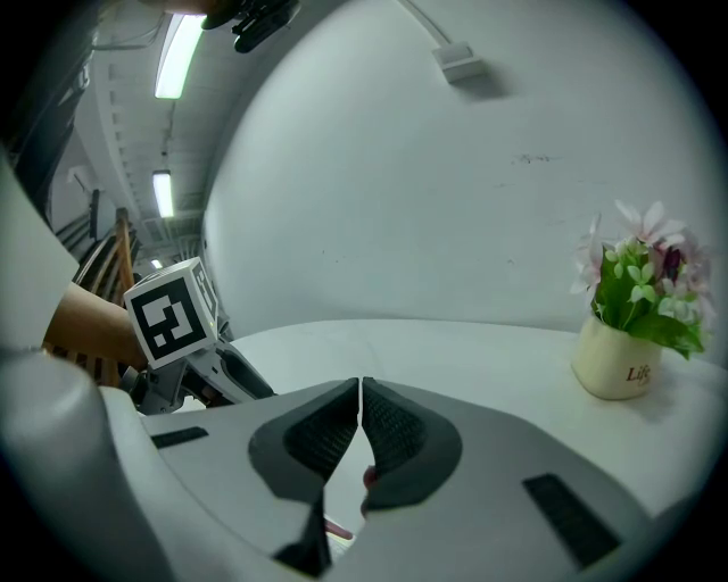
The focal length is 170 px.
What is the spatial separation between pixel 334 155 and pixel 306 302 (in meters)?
0.543

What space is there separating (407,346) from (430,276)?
0.527 feet

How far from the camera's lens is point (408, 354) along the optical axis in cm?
28.2

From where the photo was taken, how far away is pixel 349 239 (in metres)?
0.474

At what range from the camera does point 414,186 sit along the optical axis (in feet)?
1.089

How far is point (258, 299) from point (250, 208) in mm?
578

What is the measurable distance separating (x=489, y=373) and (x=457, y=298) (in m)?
0.181

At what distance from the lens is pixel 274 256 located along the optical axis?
773mm

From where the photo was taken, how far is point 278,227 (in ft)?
2.286

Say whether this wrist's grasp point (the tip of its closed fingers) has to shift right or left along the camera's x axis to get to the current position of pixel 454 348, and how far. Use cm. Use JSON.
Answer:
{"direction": "right", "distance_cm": 16.1}

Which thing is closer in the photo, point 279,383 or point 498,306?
point 279,383

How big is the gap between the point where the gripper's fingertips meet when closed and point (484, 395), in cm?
17.1

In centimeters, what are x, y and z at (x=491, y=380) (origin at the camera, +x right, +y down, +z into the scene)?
(16.4, 11.2, 17.5)

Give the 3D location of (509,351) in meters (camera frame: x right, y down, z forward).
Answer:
(0.226, 0.092, 0.212)

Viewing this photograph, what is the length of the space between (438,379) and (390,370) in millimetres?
73

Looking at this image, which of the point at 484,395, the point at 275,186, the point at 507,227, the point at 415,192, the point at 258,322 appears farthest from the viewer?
the point at 258,322

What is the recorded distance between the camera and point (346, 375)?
25.7 centimetres

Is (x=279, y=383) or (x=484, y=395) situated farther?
(x=279, y=383)

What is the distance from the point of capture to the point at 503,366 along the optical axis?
18.9cm

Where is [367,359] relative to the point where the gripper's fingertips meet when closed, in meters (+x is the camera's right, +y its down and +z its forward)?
(0.015, 0.066, 0.184)

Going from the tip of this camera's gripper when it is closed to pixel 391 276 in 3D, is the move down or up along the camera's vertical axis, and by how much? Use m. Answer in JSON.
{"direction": "up", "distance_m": 0.092}

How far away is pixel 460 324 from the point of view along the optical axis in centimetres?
33.3

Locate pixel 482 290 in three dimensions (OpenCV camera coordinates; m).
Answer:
(0.238, -0.004, 0.304)

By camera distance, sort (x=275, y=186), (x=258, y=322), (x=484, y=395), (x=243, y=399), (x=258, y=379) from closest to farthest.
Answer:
(x=243, y=399), (x=484, y=395), (x=258, y=379), (x=275, y=186), (x=258, y=322)

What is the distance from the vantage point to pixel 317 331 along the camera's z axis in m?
0.456

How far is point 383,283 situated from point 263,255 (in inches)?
29.21

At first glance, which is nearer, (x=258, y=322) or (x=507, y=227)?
(x=507, y=227)
